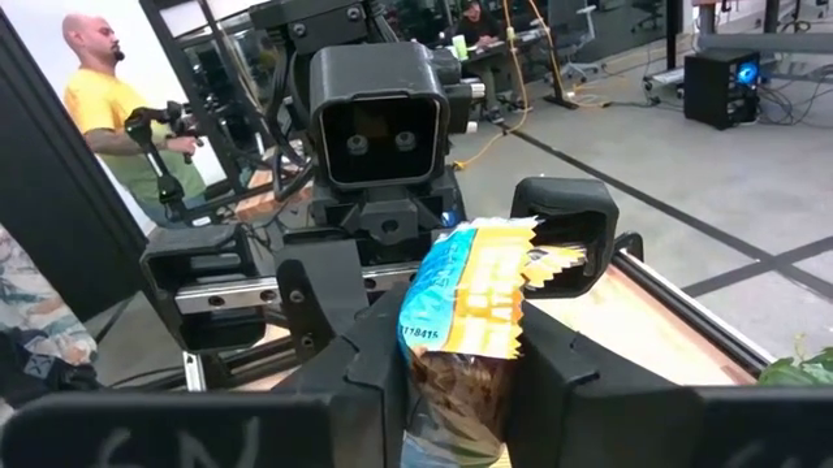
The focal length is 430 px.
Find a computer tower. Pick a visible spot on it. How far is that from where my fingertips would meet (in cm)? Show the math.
Where the fingertips would meet: at (454, 302), depth ≈ 10.9 cm
Computer tower: at (721, 70), depth ≈ 287.6 cm
Forward = object depth - fingertip depth = 287.6 - 10.9 = 276.7 cm
Right of the fingertips ≈ 210.4 cm
Down from the fingertips ≈ -111.4 cm
Total distance = sqrt(forward^2 + right^2 + down^2) = sqrt(276.7^2 + 210.4^2 + (-111.4)^2) = 365.0 cm
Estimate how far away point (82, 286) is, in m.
2.890
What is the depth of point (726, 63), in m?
2.817
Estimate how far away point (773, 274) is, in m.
1.731
